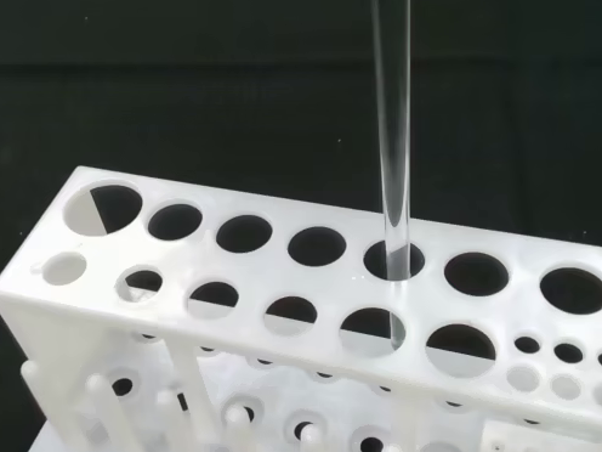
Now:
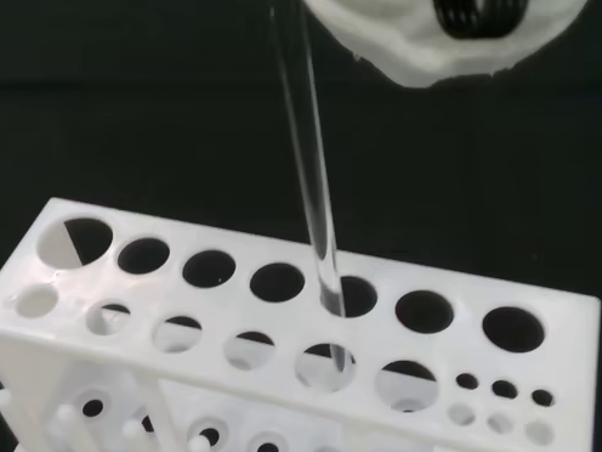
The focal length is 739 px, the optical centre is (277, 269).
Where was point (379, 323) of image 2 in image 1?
[428, 286]
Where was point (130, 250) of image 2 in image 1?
[160, 217]
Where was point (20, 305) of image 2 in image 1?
[46, 273]
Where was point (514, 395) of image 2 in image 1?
[579, 358]
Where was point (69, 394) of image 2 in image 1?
[98, 368]
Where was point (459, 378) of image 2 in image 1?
[518, 342]
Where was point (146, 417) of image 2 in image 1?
[180, 393]
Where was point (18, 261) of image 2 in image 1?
[44, 229]
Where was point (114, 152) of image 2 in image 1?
[140, 131]
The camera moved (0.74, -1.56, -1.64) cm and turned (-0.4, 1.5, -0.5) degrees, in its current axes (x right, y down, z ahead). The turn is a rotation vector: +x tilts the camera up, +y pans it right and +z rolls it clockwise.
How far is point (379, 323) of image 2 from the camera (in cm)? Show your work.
In image 1: (428, 286)
Lens distortion: small
Without the rotation = (428, 286) rotated by (0.4, -1.5, 0.5) degrees = (408, 282)
Shift in y = 282 - 323 = -41 px
Pixels from centre = 282 - 269 = 13 px
Depth = (focal length * move down - pixels from centre * move ahead) / shift = (739 * (-1.56) - 13 * (-1.64)) / (-41) = (-1152.84 - (-21.32)) / (-41) = -1131.52 / (-41) = 27.6 cm
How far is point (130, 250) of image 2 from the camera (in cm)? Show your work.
In image 1: (160, 217)
Lens distortion: small
Without the rotation = (160, 217) rotated by (0.4, -1.5, 0.5) degrees = (140, 210)
Shift in y = 210 - 250 = -40 px
Pixels from centre = 210 - 269 = -59 px
Depth = (focal length * move down - pixels from centre * move ahead) / shift = (739 * (-1.56) - (-59) * (-1.64)) / (-40) = (-1152.84 - 96.76) / (-40) = -1249.6 / (-40) = 31.2 cm
